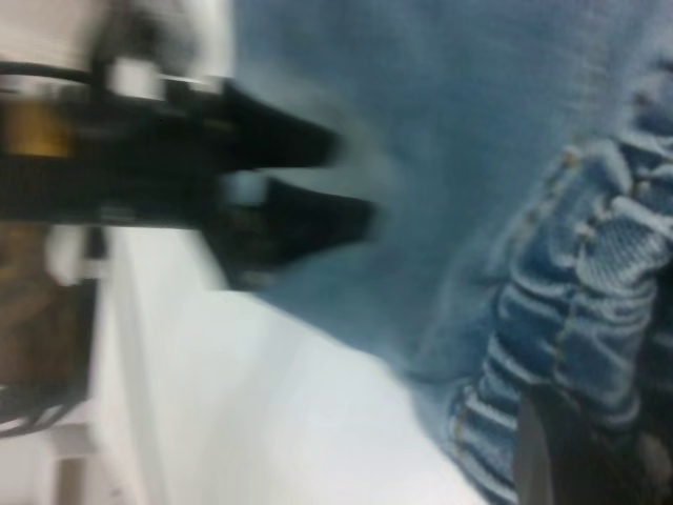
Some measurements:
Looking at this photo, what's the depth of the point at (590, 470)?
about 9.1 centimetres
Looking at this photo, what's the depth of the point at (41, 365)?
about 189.6 centimetres
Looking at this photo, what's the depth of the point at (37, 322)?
about 183.7 centimetres
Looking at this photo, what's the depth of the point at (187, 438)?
about 55.0 centimetres
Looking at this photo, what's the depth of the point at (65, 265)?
about 166.4 centimetres
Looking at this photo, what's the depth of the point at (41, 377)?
about 190.8 centimetres
